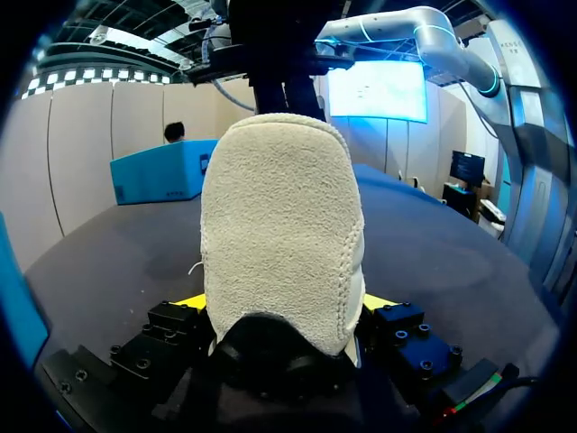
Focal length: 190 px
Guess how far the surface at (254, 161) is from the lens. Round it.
6 cm or so.
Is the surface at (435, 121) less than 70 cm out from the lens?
no
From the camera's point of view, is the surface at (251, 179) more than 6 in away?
no
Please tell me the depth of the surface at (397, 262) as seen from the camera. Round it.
Somewhere near 18 cm.
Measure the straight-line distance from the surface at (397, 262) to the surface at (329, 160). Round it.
approx 17 cm
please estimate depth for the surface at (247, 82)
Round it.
About 203 cm from the camera.
